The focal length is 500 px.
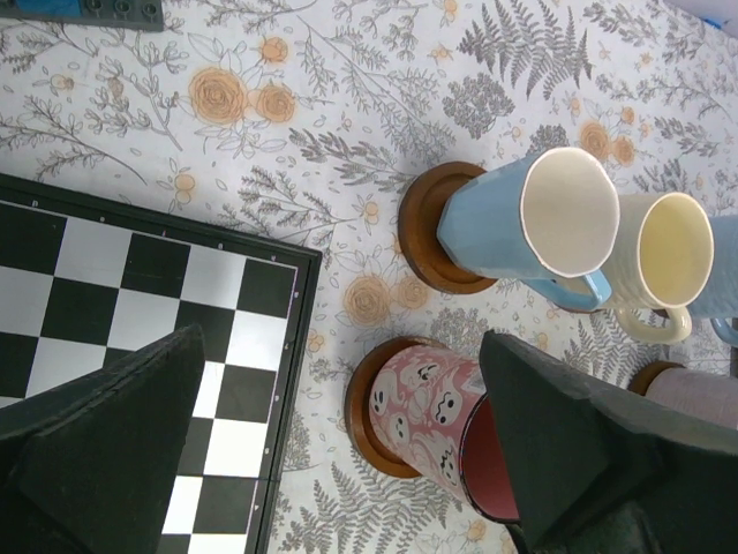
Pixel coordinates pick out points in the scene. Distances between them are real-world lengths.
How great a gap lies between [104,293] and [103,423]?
232 mm

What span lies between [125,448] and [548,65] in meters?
0.491

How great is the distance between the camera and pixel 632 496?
7.6 centimetres

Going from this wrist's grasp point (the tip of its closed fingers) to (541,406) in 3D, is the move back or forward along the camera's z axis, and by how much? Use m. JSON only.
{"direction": "back", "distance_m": 0.040}

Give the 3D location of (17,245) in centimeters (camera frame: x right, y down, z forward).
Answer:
(-19.8, -1.8, 27.0)

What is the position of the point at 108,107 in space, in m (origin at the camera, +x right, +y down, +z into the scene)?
(-0.166, -0.108, 0.310)

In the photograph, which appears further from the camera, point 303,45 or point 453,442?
point 303,45

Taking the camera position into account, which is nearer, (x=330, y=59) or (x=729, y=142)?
(x=330, y=59)

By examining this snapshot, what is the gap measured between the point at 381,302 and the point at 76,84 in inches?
9.98

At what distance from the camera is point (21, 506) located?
0.206ft

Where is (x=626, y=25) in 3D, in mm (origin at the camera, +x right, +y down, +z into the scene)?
(264, -257, 516)

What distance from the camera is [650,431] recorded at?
77 mm

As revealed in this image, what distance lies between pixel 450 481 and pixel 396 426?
61 millimetres

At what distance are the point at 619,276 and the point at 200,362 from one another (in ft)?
1.137

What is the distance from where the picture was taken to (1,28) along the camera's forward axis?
0.287 m

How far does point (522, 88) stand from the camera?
0.455m

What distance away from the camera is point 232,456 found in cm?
31.7

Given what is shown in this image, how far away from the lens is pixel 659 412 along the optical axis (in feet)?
0.288

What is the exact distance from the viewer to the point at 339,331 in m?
0.373

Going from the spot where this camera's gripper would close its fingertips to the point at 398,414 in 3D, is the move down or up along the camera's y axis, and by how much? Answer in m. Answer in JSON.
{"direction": "down", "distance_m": 0.071}

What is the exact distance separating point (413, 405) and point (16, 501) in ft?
0.889

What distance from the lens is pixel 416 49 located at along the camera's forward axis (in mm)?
409

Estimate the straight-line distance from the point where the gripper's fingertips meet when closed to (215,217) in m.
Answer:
0.220

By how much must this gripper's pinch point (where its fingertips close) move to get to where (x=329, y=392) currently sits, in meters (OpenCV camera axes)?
(-0.022, 0.066, 0.219)

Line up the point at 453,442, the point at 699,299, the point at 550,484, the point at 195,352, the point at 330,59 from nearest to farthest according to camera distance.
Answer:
the point at 550,484 < the point at 195,352 < the point at 453,442 < the point at 330,59 < the point at 699,299

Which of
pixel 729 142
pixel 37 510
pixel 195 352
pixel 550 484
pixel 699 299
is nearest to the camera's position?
pixel 37 510

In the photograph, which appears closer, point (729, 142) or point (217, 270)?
point (217, 270)
